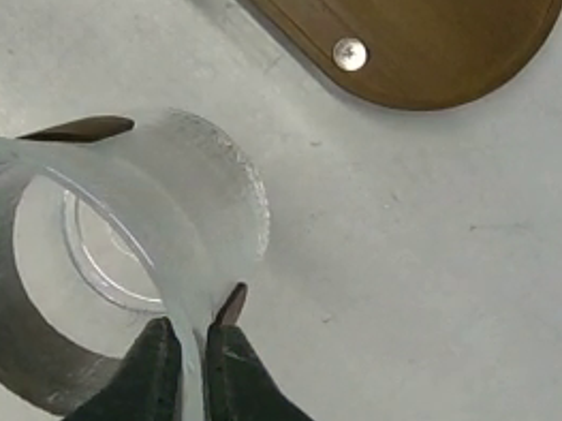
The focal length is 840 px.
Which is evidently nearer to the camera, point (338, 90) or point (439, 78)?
point (439, 78)

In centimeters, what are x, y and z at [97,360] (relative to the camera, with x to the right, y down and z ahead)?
(-4.6, 3.7, 20.5)

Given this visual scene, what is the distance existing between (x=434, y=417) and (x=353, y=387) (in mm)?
36

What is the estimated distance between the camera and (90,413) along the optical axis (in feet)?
0.32

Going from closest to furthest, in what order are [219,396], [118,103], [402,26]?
[219,396] < [402,26] < [118,103]

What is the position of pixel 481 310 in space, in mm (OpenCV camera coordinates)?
(81, 41, 349)

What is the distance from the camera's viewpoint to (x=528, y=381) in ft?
1.16

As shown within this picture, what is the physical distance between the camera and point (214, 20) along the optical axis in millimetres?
328

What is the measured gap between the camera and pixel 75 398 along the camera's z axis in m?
0.19

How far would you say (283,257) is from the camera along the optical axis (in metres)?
0.34

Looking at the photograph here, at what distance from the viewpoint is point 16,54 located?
0.33 metres

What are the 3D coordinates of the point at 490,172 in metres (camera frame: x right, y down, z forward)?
(0.082, -0.015, 0.340)

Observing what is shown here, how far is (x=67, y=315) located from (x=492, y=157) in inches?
7.65

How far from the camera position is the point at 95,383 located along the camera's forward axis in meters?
0.20

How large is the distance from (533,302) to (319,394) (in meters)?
0.09

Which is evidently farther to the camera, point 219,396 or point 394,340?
point 394,340

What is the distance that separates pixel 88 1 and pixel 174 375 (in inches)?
9.39

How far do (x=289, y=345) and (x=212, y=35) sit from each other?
129 mm

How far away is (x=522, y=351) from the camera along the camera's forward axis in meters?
0.35

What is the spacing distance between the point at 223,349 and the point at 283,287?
221 millimetres

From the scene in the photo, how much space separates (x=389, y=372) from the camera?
351 millimetres

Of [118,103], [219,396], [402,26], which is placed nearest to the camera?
[219,396]

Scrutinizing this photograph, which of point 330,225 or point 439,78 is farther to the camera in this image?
point 330,225
